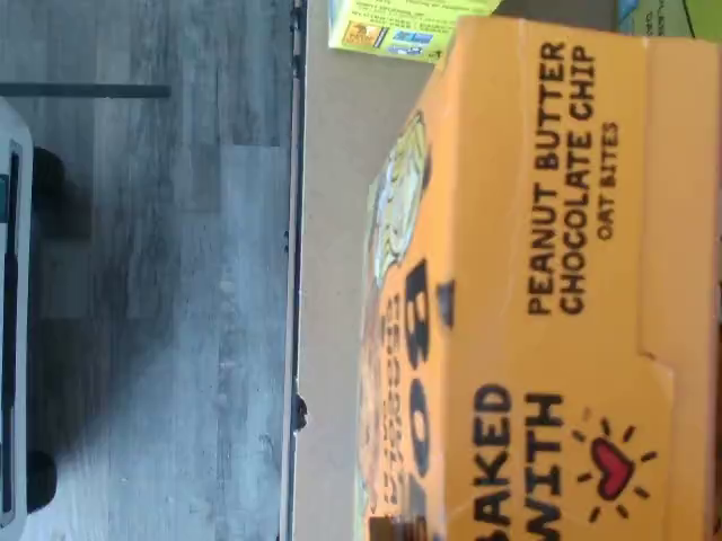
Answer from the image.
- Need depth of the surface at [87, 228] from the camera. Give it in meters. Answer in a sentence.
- The range from the camera to the surface at [87, 228] is 0.946m.
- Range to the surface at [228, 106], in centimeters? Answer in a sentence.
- The depth of the surface at [228, 106] is 98.1cm.
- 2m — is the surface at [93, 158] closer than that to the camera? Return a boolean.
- true
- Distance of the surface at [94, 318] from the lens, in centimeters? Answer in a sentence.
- The camera is separated from the surface at [94, 318] by 94.0cm.
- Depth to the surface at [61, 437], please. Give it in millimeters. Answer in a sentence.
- Measured from the camera, the surface at [61, 437] is 924mm away.
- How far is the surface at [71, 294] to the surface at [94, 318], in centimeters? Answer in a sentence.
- Taking depth into account, the surface at [71, 294] and the surface at [94, 318] are 4.4cm apart.
